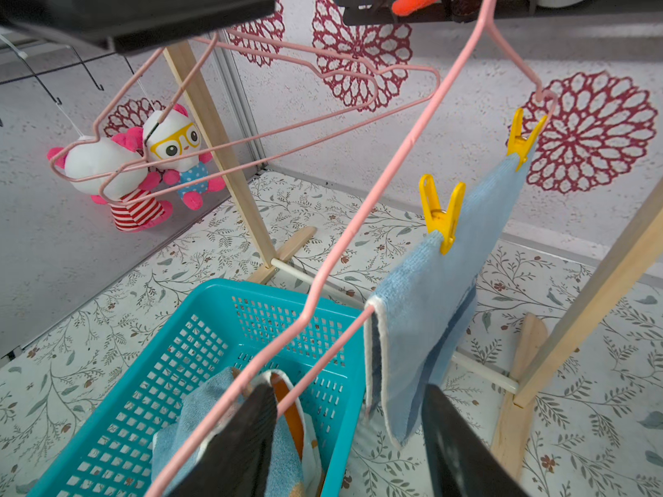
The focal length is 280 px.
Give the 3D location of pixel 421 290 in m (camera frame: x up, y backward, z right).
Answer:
(-0.025, -0.179, 0.059)

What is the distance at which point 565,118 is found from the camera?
381 millimetres

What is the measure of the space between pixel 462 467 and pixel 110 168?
2.186 ft

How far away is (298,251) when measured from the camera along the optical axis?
569 mm

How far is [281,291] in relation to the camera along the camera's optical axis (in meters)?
0.365

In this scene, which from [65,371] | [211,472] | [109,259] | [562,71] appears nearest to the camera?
[211,472]

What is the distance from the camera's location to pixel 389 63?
1.596ft

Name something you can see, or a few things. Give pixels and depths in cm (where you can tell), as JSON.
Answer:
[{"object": "hanger", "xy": [414, 138]}, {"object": "clothespins", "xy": [443, 220], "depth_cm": 19.0}]

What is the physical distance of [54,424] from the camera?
419mm

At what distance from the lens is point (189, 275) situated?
1.893ft

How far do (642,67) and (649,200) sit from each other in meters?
0.300

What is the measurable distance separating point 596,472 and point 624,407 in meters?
0.083

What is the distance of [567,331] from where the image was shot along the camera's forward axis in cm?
21.3

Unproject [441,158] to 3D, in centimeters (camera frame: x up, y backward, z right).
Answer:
(16.8, -54.1, 22.0)

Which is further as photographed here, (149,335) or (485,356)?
(149,335)

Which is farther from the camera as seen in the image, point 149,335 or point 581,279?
point 149,335

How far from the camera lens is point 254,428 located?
0.261ft

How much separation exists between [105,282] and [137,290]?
6.20 inches
